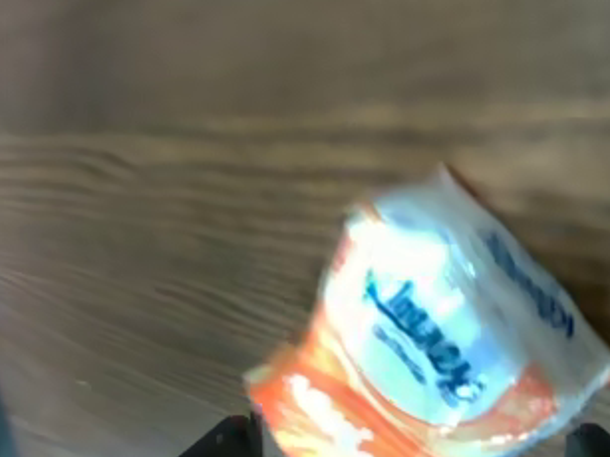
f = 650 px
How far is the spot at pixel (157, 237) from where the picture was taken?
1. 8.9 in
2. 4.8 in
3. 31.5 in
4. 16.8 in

1. 8.9 in

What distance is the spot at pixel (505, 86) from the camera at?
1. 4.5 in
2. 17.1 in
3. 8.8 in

1. 4.5 in

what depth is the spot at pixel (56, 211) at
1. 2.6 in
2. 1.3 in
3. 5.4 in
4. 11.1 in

4. 11.1 in

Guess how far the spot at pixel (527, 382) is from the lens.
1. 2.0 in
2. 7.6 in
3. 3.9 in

3. 3.9 in

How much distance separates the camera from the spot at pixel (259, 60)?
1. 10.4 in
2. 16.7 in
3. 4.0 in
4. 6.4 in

4. 6.4 in

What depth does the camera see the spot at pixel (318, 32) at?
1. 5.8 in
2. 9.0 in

1. 5.8 in

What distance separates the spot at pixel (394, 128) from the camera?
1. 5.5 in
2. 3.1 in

1. 5.5 in

